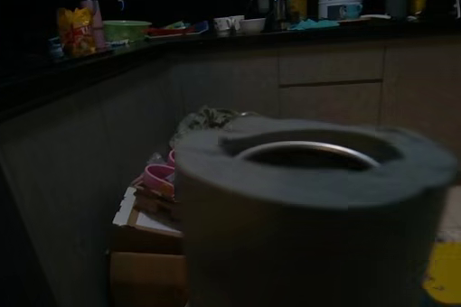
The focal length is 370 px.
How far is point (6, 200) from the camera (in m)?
0.692
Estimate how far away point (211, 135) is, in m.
0.096
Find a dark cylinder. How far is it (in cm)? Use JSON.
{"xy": [311, 218], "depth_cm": 6.4}
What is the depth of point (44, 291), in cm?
77.5
